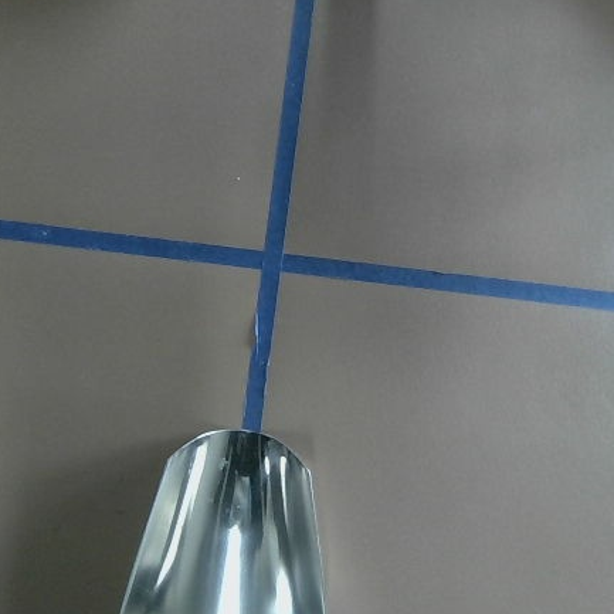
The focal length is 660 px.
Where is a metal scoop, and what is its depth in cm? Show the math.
Location: (227, 577)
Endpoints: (141, 546), (318, 546)
Size in pixels = 318 - 141 = 177 px
Real size ≈ 8.6 cm
Depth = focal length × real size / size in pixels = 660 × 8.6 / 177 = 32.1 cm
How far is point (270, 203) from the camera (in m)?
0.344
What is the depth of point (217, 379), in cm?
34.0
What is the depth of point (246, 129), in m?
0.344
